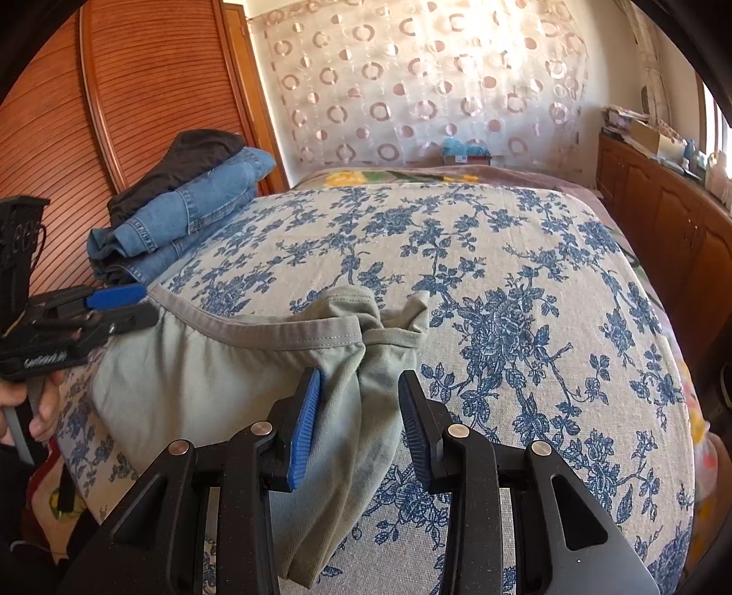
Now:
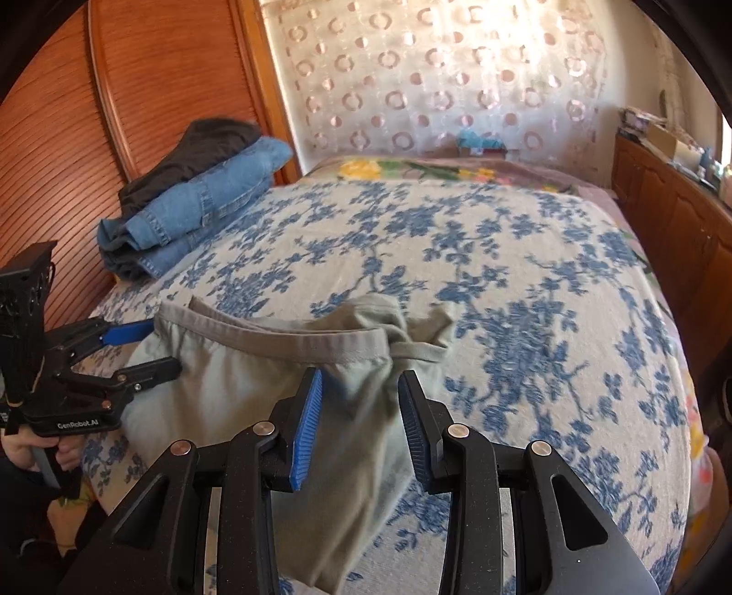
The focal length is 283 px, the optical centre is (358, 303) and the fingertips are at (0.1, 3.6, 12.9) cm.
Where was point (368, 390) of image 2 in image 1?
[342, 376]
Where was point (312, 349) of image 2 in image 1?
[287, 337]
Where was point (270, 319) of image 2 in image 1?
[250, 316]
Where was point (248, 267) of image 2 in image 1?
[231, 271]
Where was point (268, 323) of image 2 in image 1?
[249, 319]
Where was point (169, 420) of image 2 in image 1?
[152, 414]
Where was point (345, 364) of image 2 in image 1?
[318, 350]
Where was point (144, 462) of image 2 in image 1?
[129, 460]
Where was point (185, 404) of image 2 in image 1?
[169, 399]
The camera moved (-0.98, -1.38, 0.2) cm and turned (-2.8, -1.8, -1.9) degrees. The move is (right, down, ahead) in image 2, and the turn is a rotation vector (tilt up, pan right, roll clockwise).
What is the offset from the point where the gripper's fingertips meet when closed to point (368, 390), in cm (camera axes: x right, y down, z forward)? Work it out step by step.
Match in image 1: (342, 376)
Lens distortion: small
Without the rotation = (342, 376) rotated by (2.8, 1.8, 1.9) degrees = (349, 361)
Parallax in y = 361 - 390 = -29 px
Pixels from centre = 361 - 303 = 58 px
Depth = (focal length · move down - pixels from centre · move ahead) / parallax = (283 · (-1.38) - 58 · 0.2) / (-29) = (-390.54 - 11.6) / (-29) = -402.14 / (-29) = 13.9 cm
Right of the camera ≈ 0.5 cm
Down from the camera ≈ 4.5 cm
Offset = (right, down, depth) - fingertips = (0.5, 4.5, 13.9) - (0.1, 3.6, 12.9) = (0.4, 0.9, 1.0) cm
Would the fingertips close on that exact spot? maybe
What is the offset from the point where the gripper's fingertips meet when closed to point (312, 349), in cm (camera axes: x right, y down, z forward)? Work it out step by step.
Match in image 1: (287, 337)
Lens distortion: small
Without the rotation = (287, 337) rotated by (2.8, 1.8, 1.9) degrees = (296, 321)
Parallax in y = 321 - 349 = -28 px
Pixels from centre = 321 - 303 = 18 px
Depth = (focal length · move down - pixels from centre · move ahead) / parallax = (283 · (-1.38) - 18 · 0.2) / (-28) = (-390.54 - 3.6) / (-28) = -394.14 / (-28) = 14.1 cm
Right of the camera ≈ -2.4 cm
Down from the camera ≈ 2.4 cm
Offset = (right, down, depth) - fingertips = (-2.4, 2.4, 14.1) - (0.1, 3.6, 12.9) = (-2.5, -1.2, 1.2) cm
Would the fingertips close on that exact spot? maybe
